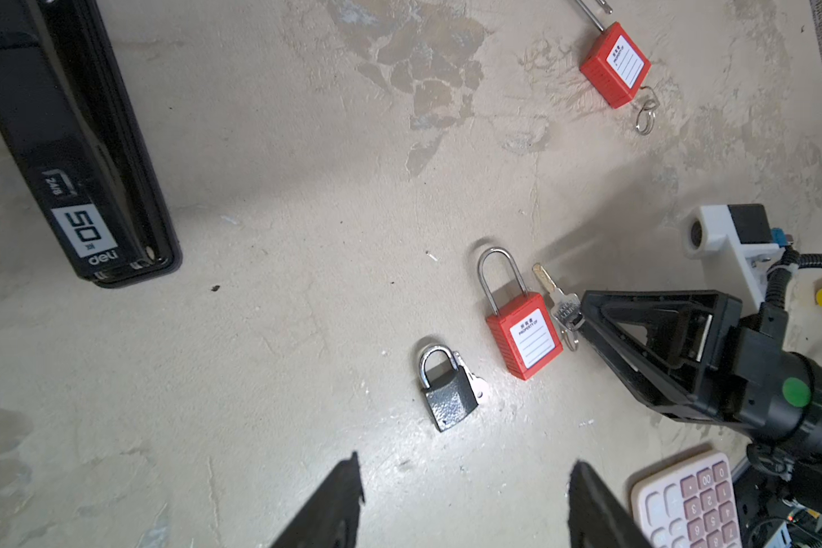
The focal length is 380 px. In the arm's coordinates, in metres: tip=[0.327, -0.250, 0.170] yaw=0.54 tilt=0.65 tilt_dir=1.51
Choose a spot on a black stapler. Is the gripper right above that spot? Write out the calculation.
Black stapler: at (63, 116)
Going straight down, the gripper lands at: (363, 369)
Error right in the image ~ -0.124 m
Error up in the image ~ 0.109 m
Image right, in the arm's axes = (cos(yaw), sin(yaw)) = (cos(0.54), sin(0.54)) = (0.858, 0.514)
Image up, in the arm's axes = (-sin(yaw), cos(yaw)) = (-0.514, 0.858)
Move = error right * image right + error up * image up = -0.124 * (0.858, 0.514) + 0.109 * (-0.514, 0.858) = (-0.162, 0.030) m
Goal = tip + move = (0.327, -0.250) + (-0.162, 0.030) = (0.165, -0.220) m
Distance to move = sqrt((-0.162)**2 + 0.030**2) = 0.165 m
Lined up (within 0.02 m)? 0.165 >= 0.02, so no
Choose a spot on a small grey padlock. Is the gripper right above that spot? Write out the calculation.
Small grey padlock: at (449, 392)
Going straight down, the gripper lands at: (363, 369)
Error right in the image ~ 0.053 m
Error up in the image ~ -0.017 m
Image right, in the arm's axes = (cos(yaw), sin(yaw)) = (cos(0.54), sin(0.54)) = (0.858, 0.514)
Image up, in the arm's axes = (-sin(yaw), cos(yaw)) = (-0.514, 0.858)
Move = error right * image right + error up * image up = 0.053 * (0.858, 0.514) + (-0.017) * (-0.514, 0.858) = (0.054, 0.013) m
Goal = tip + move = (0.327, -0.250) + (0.054, 0.013) = (0.381, -0.237) m
Distance to move = sqrt(0.054**2 + 0.013**2) = 0.056 m
Lined up (within 0.02 m)? 0.056 >= 0.02, so no
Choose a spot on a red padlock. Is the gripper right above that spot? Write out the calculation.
Red padlock: at (525, 339)
Going straight down, the gripper lands at: (363, 369)
Error right in the image ~ 0.105 m
Error up in the image ~ 0.014 m
Image right, in the arm's axes = (cos(yaw), sin(yaw)) = (cos(0.54), sin(0.54)) = (0.858, 0.514)
Image up, in the arm's axes = (-sin(yaw), cos(yaw)) = (-0.514, 0.858)
Move = error right * image right + error up * image up = 0.105 * (0.858, 0.514) + 0.014 * (-0.514, 0.858) = (0.083, 0.066) m
Goal = tip + move = (0.327, -0.250) + (0.083, 0.066) = (0.410, -0.184) m
Distance to move = sqrt(0.083**2 + 0.066**2) = 0.106 m
Lined up (within 0.02 m)? 0.106 >= 0.02, so no
